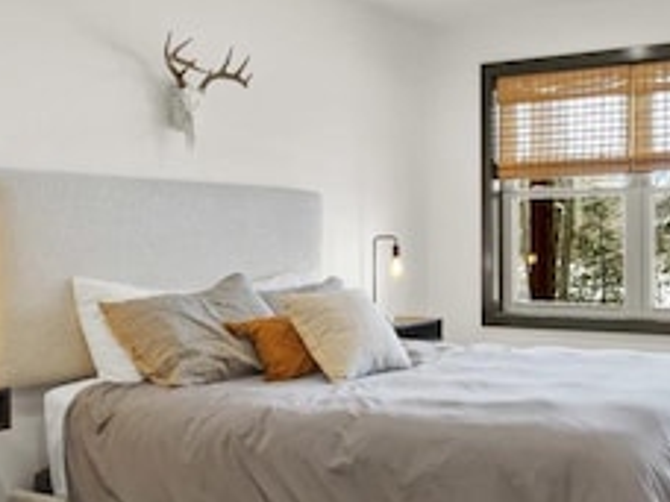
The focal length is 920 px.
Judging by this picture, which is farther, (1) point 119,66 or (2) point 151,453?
(1) point 119,66

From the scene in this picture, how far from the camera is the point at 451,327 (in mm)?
5586

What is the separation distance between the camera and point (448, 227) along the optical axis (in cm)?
560

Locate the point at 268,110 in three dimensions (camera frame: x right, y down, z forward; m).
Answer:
(-0.29, -0.68, 4.52)

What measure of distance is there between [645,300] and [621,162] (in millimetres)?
790

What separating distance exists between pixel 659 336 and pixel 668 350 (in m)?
0.10

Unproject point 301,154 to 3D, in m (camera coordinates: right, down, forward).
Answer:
(-0.15, -0.49, 4.71)

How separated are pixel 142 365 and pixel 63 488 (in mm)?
476

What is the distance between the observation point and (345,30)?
16.5 ft

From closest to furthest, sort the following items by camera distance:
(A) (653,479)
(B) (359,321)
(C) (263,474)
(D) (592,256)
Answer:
(A) (653,479) → (C) (263,474) → (B) (359,321) → (D) (592,256)

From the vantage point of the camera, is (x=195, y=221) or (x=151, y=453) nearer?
(x=151, y=453)

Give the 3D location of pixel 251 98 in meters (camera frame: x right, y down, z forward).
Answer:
(-0.37, -0.71, 4.41)

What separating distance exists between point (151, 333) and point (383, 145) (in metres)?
2.37

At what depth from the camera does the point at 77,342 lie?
3.52m

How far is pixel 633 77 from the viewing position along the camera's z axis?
16.1 ft

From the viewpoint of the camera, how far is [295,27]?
4.67 m

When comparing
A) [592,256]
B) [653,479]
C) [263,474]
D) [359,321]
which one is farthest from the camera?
[592,256]

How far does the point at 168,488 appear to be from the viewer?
112 inches

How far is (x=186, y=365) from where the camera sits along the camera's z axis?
324cm

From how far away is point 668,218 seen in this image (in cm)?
490

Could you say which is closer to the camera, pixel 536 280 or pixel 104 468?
pixel 104 468

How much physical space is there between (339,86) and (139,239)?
166cm

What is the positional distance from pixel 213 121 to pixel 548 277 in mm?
2290
